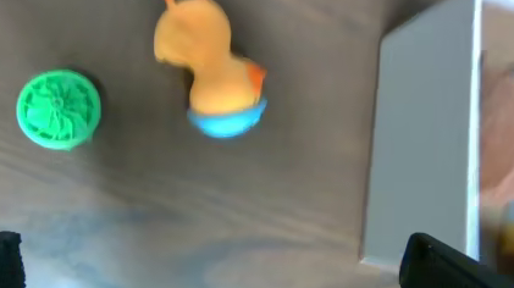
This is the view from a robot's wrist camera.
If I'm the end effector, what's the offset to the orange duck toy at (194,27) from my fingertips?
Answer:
left 0.7 cm, up 0.9 cm and forward 18.8 cm
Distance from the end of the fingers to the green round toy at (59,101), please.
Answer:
18.7 cm
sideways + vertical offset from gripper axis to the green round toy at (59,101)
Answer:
left 9.3 cm and down 3.2 cm
